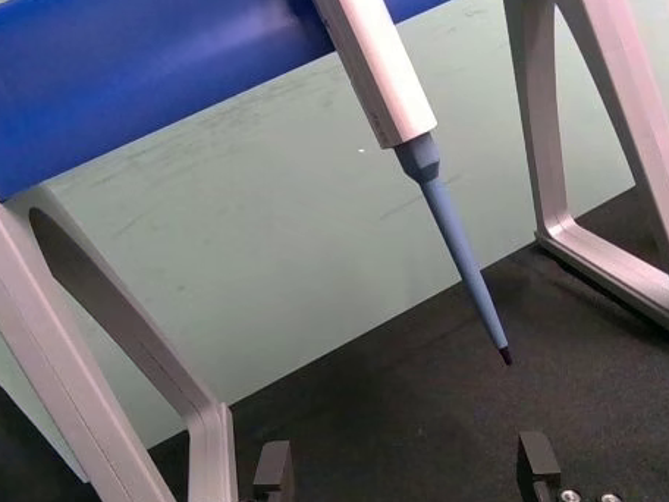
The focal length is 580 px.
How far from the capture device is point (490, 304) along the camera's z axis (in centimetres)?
25.3

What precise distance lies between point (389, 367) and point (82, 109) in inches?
9.46

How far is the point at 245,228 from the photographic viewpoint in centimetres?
68.4

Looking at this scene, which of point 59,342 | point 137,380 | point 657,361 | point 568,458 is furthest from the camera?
point 137,380

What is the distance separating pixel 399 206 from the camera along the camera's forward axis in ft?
2.40

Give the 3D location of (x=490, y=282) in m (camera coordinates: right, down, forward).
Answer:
(0.113, 0.023, 0.413)

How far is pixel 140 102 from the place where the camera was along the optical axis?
0.24m

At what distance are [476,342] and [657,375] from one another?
11.2cm

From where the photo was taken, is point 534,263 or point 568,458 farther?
point 534,263

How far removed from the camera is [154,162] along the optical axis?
0.63 meters

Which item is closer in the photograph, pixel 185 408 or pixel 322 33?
pixel 322 33

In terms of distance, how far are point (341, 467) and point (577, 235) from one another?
8.65 inches

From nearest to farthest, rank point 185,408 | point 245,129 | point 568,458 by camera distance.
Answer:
point 568,458 → point 185,408 → point 245,129

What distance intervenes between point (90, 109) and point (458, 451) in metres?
0.24

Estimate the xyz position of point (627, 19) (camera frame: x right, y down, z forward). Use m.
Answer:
(0.134, -0.106, 0.250)

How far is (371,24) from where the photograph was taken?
0.713ft

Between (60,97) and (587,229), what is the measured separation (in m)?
0.35

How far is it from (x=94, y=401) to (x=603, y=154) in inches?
29.68

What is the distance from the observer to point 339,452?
0.34m

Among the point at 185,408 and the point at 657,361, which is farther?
the point at 185,408

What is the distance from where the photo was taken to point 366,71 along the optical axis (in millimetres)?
221

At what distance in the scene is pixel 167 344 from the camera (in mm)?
366

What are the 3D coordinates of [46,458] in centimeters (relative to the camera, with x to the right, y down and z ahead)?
(-31.0, 22.4, 65.6)
